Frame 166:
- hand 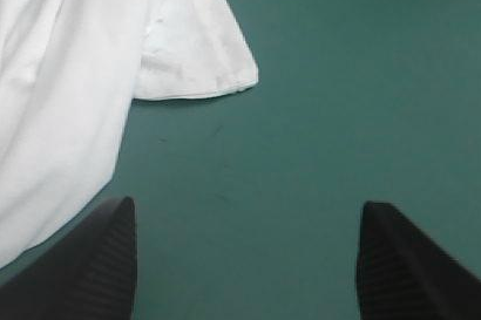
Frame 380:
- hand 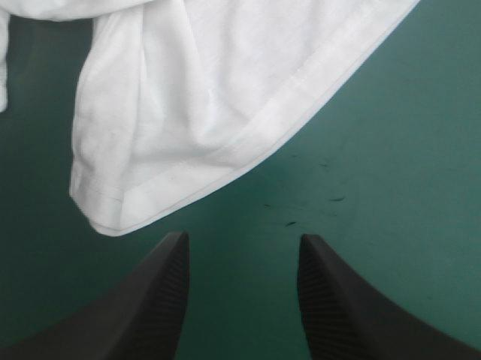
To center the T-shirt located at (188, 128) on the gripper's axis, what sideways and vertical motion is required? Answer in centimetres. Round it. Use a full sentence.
The lateral and vertical move bringing the gripper in line with the T-shirt located at (188, 128) is 3 centimeters to the left and 1 centimeter up.
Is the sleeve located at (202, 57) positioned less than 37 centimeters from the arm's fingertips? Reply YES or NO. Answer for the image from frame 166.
YES.
